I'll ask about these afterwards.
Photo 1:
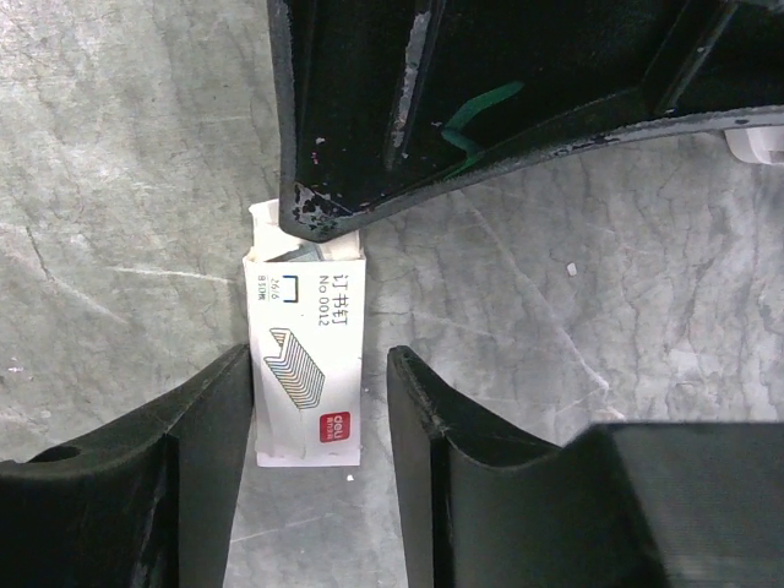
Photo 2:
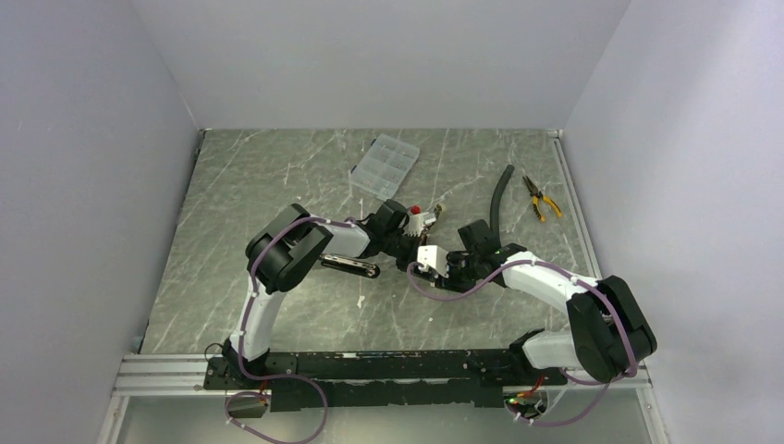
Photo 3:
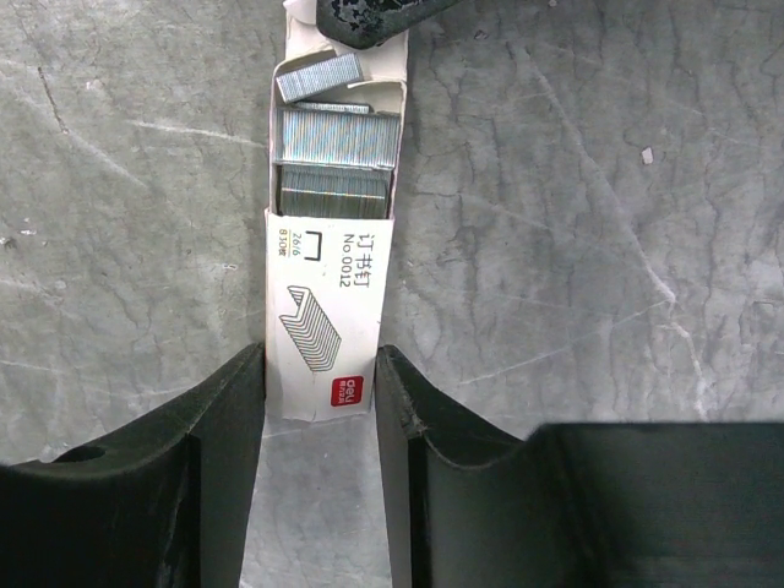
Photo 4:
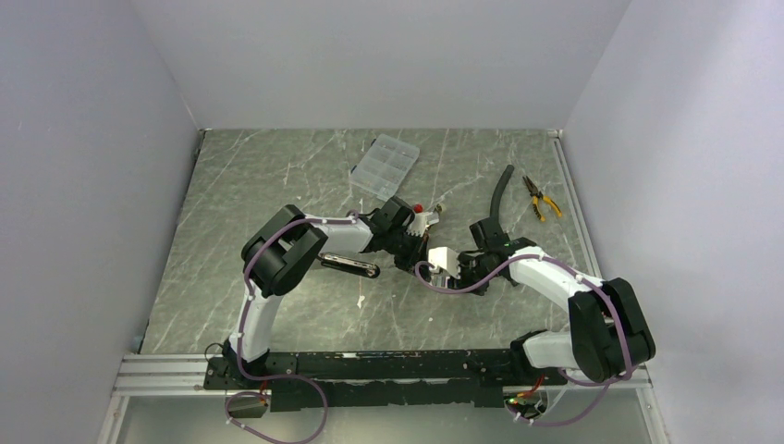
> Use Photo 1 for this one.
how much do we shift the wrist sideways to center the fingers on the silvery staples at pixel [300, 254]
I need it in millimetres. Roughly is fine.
Left 4 mm
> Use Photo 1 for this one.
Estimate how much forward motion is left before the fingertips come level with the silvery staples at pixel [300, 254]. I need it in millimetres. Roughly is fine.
About 10 mm
